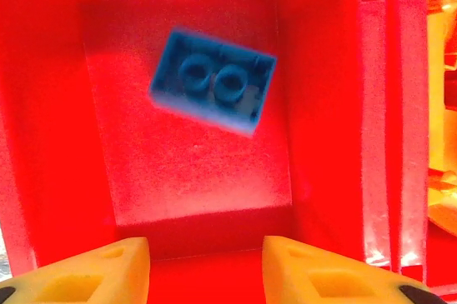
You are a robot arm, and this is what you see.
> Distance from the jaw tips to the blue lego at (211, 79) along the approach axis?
About 72 millimetres, forward only.
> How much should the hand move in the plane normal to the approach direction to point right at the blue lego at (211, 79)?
It's 3 millimetres to the right and 30 millimetres up in the gripper's frame.
